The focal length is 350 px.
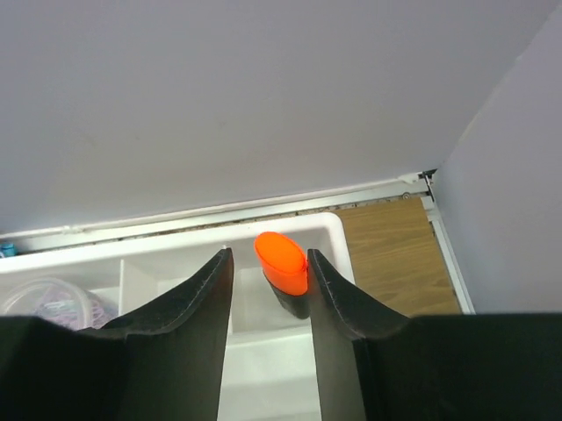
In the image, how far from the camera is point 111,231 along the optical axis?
499 millimetres

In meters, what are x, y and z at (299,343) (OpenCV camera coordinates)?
(0.011, 0.090, 0.235)

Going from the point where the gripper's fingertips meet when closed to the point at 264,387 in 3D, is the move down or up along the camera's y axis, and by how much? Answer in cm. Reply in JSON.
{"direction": "down", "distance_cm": 9.5}

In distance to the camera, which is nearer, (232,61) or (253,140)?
(232,61)

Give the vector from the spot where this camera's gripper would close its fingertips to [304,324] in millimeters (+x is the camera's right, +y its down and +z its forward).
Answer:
(21, 58, 91)

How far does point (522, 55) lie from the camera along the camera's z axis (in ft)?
1.05

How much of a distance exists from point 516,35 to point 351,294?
0.33 metres

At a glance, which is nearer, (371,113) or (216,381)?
(216,381)

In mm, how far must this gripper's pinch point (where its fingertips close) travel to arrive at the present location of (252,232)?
54

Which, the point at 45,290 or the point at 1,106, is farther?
the point at 1,106

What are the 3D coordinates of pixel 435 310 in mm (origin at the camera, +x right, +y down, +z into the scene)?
(192, 124, 430)

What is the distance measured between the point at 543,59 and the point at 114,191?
1.564ft

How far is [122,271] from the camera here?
8.24 inches

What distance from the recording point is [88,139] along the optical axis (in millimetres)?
345

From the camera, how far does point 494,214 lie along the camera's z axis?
0.40m

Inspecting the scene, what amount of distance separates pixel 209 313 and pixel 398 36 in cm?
28.2

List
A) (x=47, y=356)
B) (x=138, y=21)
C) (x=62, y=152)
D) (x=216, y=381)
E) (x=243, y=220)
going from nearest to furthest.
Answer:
(x=47, y=356) < (x=216, y=381) < (x=138, y=21) < (x=62, y=152) < (x=243, y=220)

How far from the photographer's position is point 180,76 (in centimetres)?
29.2

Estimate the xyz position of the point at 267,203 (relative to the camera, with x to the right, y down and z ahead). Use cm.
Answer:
(-2.3, -1.4, 50.6)

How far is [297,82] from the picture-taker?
1.043ft

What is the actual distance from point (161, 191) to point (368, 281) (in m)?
0.30

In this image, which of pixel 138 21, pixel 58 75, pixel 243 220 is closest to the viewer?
pixel 138 21

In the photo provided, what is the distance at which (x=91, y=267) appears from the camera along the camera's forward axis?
0.693 ft

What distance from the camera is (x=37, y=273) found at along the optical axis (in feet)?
0.67

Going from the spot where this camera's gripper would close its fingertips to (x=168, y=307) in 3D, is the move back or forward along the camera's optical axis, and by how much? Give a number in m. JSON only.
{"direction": "back", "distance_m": 0.062}

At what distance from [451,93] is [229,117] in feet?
0.77

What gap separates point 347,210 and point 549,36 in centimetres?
28.5
